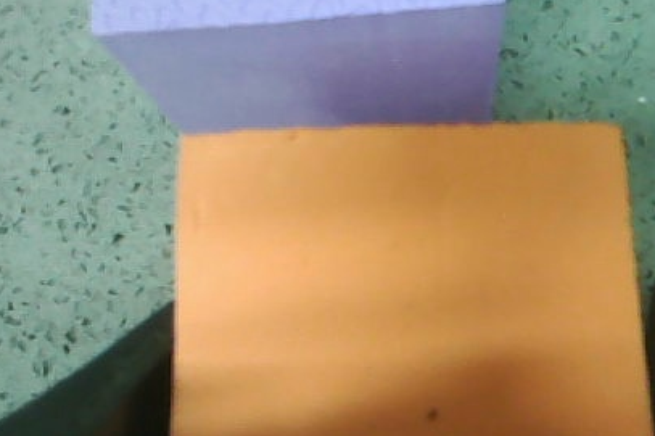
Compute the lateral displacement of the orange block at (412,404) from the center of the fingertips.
0.2 cm to the left
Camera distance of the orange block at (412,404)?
8.9 cm
